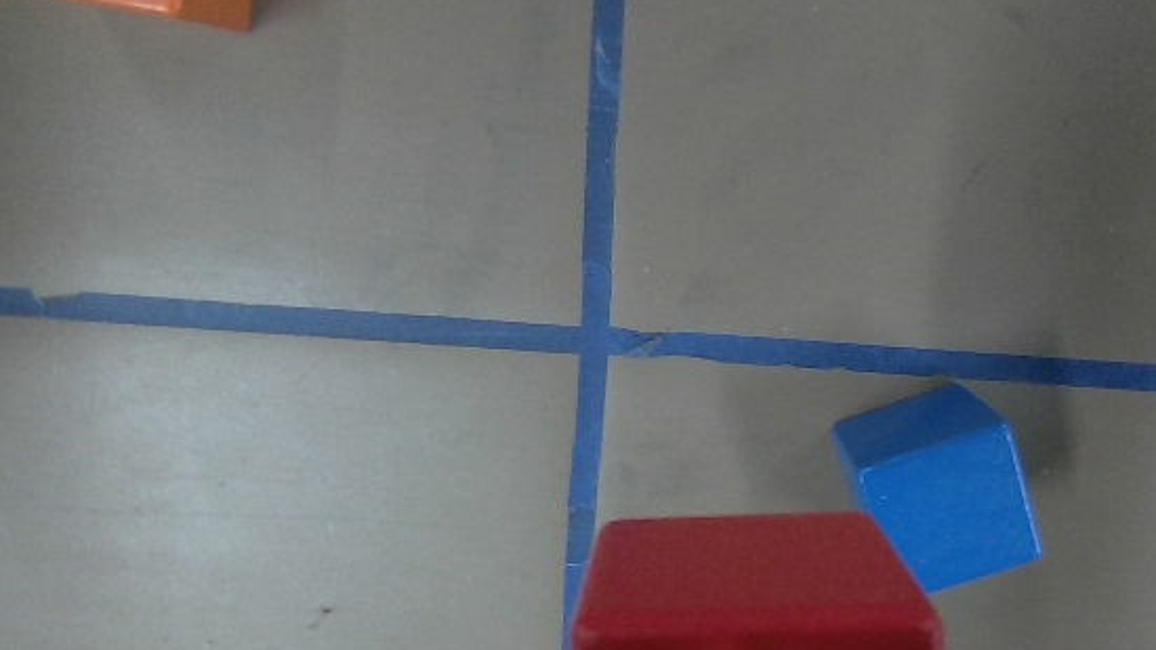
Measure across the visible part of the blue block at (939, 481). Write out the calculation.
Actual size ≈ 6.7 cm
Opposite edges: (910, 396), (972, 579)
Size in pixels = √((972 − 910)² + (579 − 396)²) = 193 px
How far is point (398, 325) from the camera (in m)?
0.335
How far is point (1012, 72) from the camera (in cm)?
31.7
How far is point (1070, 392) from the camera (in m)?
0.348
